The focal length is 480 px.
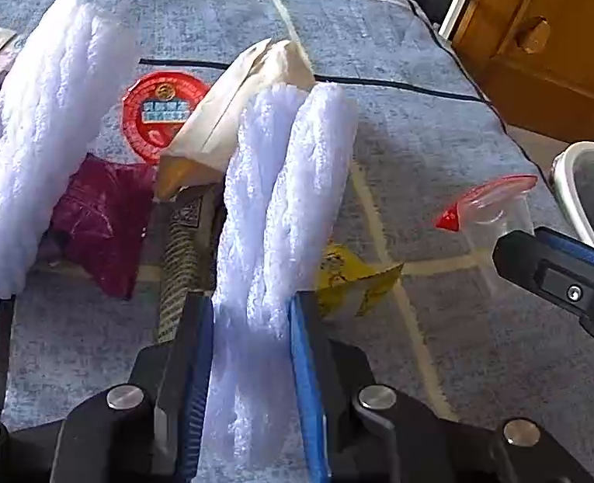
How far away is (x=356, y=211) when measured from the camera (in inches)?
9.53

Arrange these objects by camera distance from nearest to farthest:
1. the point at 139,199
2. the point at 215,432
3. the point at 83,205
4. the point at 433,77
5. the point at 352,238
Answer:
the point at 215,432 < the point at 83,205 < the point at 139,199 < the point at 352,238 < the point at 433,77

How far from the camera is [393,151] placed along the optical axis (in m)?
0.281

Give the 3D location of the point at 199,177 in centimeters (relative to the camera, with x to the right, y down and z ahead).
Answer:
(-3.7, -2.4, 17.9)

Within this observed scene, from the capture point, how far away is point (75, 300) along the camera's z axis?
0.169m

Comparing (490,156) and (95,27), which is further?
(490,156)

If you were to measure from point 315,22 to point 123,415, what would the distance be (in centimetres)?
36.3

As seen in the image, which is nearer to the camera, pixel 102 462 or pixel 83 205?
pixel 102 462

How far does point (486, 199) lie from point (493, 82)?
52.28 inches

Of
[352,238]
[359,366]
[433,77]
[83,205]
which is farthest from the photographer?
[433,77]

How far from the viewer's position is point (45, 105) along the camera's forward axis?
12.1 cm

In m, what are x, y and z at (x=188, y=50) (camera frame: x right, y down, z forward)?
(-0.071, -0.126, 0.291)

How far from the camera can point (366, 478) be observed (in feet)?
0.228

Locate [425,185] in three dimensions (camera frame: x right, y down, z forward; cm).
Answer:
(7.5, -3.1, 26.9)

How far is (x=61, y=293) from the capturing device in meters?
0.168

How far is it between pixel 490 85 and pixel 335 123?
1393 millimetres

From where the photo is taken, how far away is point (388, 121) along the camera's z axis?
0.297 metres

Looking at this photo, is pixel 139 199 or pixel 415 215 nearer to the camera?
pixel 139 199

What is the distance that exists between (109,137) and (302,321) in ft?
0.540

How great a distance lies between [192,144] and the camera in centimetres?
17.5

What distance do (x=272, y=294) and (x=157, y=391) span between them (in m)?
0.043

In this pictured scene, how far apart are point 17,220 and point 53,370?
0.061 m

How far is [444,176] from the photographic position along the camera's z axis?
27.9 centimetres
